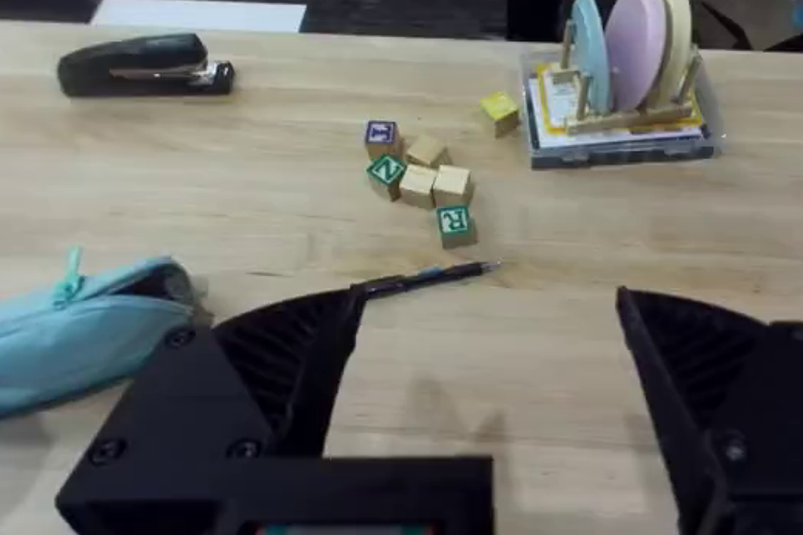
What's the black stapler's width? Tell me briefly.
Measured across, the black stapler comes to 6 centimetres.
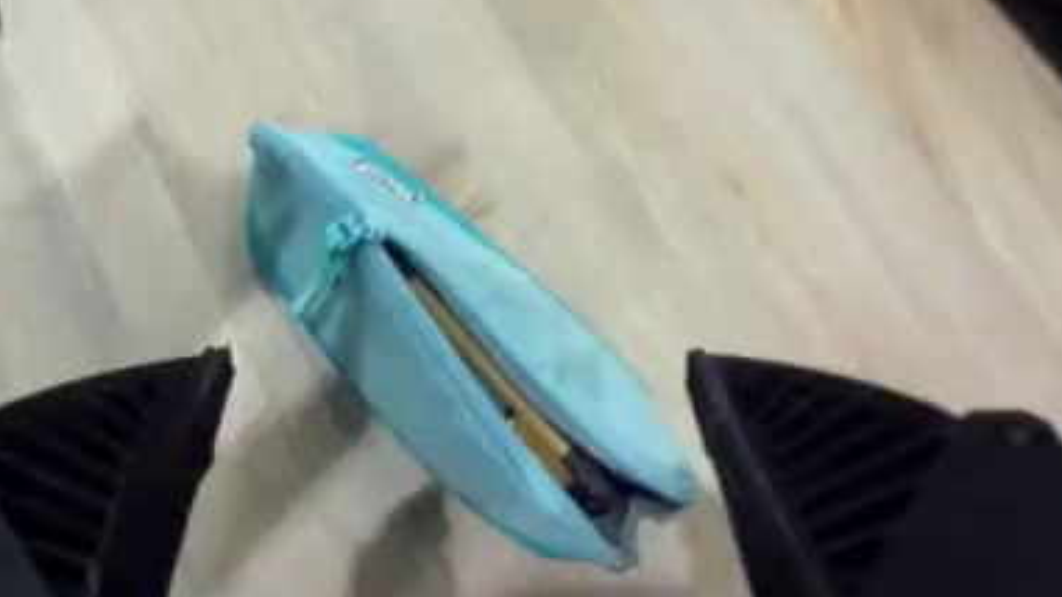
What's the long teal cloth bag's width? Tell me briefly.
Measured across, the long teal cloth bag comes to 8 centimetres.
